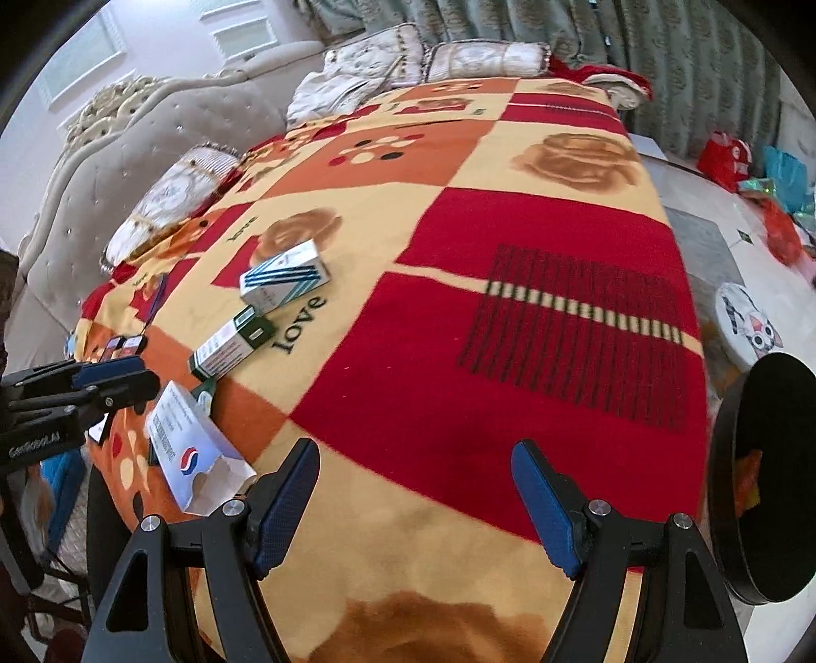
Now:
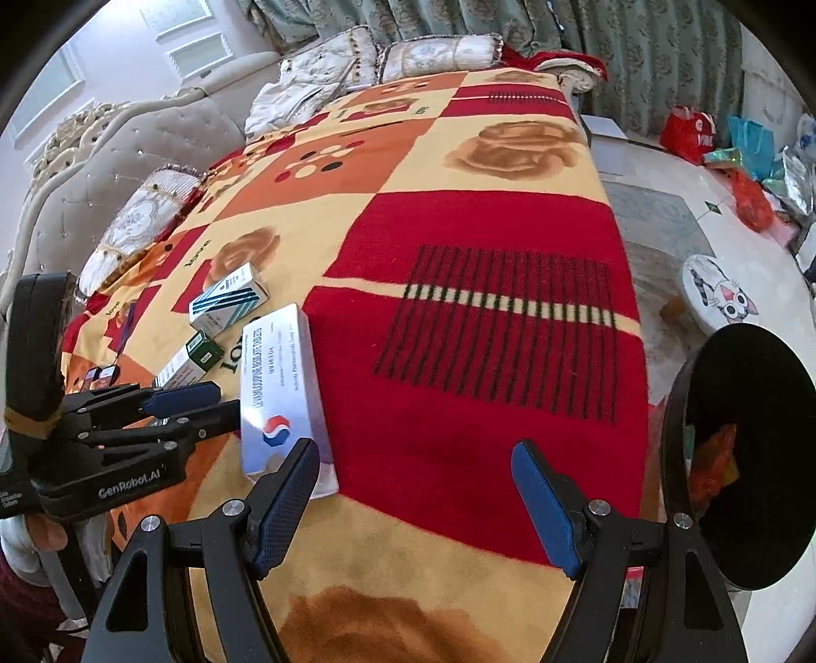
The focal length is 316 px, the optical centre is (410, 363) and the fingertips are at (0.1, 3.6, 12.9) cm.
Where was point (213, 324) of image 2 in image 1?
[267, 299]
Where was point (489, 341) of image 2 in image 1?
[572, 346]
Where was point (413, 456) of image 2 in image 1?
[498, 455]
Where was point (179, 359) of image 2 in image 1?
[224, 334]
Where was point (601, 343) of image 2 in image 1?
[671, 358]
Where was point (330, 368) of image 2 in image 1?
[409, 357]
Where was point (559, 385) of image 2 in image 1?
[635, 394]
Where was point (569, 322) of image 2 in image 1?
[644, 335]
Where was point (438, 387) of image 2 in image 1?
[525, 386]
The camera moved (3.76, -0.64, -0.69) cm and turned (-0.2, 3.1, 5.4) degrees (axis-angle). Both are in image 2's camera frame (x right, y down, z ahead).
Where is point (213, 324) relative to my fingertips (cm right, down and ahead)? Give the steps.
In image 1: (267, 299)
Lens distortion: too large to triangulate
Depth: about 23.4 cm
Right of the camera: about -17.0 cm
Down from the camera: about -3.4 cm
Offset = (right, down, depth) - fingertips = (-17.0, -3.4, 23.4) - (0.1, 3.6, 12.9) = (-17.1, -7.0, 10.5) cm
Is that point where the fingertips would close? no
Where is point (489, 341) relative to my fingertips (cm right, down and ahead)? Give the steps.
In image 1: (572, 346)
Lens distortion: too large to triangulate
Depth: about 17.5 cm
Right of the camera = (x - centre x) * depth / focal length = (489 - 410) * 17.5 / 316 = 4.4 cm
Down from the camera = (y - centre y) * depth / focal length = (341 - 363) * 17.5 / 316 = -1.2 cm
Offset = (right, down, depth) - fingertips = (4.4, -1.2, 17.5) - (0.1, 3.6, 12.9) = (4.3, -4.8, 4.6) cm
Is that point where the fingertips would close? no
